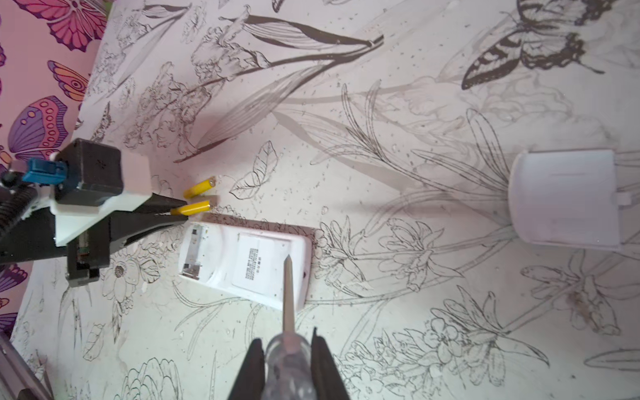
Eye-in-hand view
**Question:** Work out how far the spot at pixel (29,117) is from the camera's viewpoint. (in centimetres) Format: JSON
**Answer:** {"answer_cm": 51.6}

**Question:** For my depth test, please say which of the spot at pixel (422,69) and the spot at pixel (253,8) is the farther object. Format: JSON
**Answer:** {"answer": "spot at pixel (253,8)"}

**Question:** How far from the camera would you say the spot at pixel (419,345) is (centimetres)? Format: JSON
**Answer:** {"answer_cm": 18.3}

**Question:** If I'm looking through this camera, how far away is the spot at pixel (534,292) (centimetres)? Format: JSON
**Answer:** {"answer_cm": 16.6}

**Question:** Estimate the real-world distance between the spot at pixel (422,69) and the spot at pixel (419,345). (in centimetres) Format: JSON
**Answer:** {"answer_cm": 18.1}

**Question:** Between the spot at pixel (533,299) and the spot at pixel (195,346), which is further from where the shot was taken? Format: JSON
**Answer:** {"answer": "spot at pixel (195,346)"}

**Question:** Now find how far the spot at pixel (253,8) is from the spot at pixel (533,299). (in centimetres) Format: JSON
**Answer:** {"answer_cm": 37.3}

